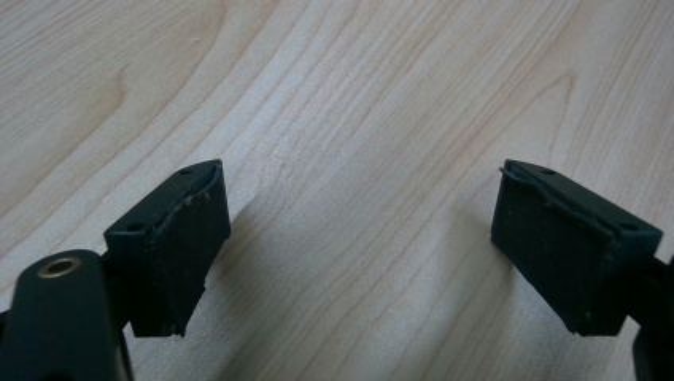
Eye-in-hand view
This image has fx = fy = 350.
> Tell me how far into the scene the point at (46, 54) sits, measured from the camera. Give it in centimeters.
About 13.0 centimeters.
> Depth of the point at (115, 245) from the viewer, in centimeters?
About 6.1 centimeters.
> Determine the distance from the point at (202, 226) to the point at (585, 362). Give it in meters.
About 0.102 meters.
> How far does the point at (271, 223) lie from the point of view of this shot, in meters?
About 0.103 meters.
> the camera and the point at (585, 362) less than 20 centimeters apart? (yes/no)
Yes.
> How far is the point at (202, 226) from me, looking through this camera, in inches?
About 3.1 inches.
